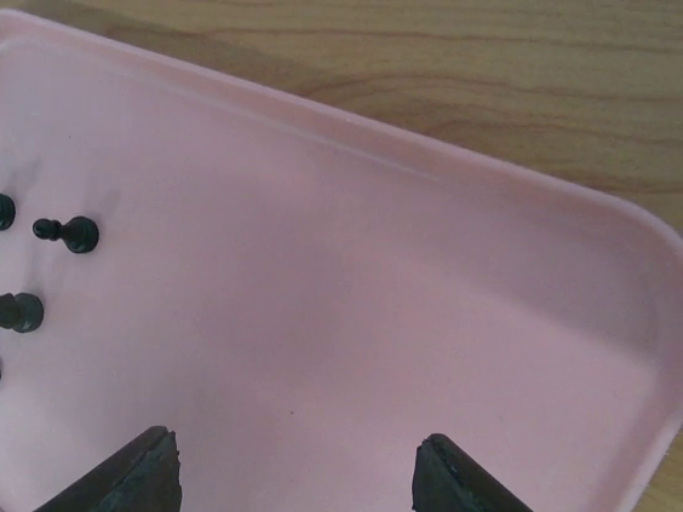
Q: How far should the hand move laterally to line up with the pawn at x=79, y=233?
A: Compared with the fingertips, the pawn at x=79, y=233 sits off to the side by 9.0 centimeters to the left.
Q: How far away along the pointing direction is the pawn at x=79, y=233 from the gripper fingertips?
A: Only counting the approach direction, the pawn at x=79, y=233 is forward of the fingertip plane by 10.8 centimeters.
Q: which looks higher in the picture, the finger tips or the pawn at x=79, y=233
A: In the picture, the pawn at x=79, y=233 appears higher than the finger tips.
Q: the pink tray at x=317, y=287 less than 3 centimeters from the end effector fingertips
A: no
